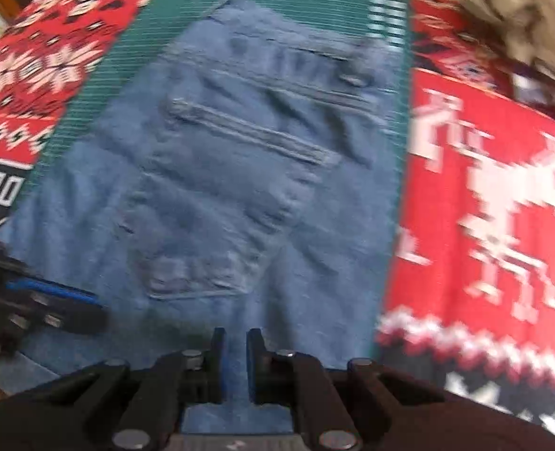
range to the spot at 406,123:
9.5 in
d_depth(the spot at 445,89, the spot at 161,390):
7.3 in
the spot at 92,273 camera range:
8.0 in
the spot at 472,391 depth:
6.6 in
